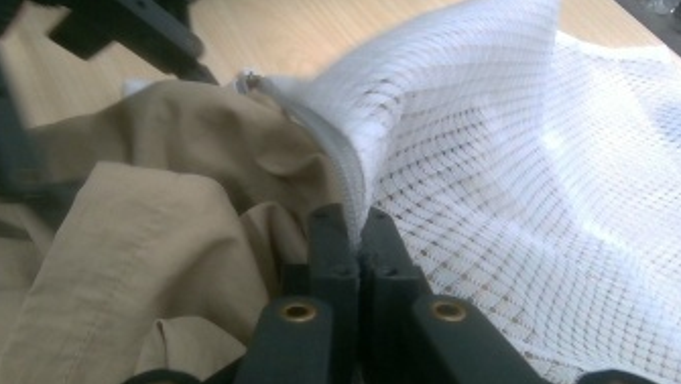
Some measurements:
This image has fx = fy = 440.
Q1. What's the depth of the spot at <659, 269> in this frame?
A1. 11.4 inches

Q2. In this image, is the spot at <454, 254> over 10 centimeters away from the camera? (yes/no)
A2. yes

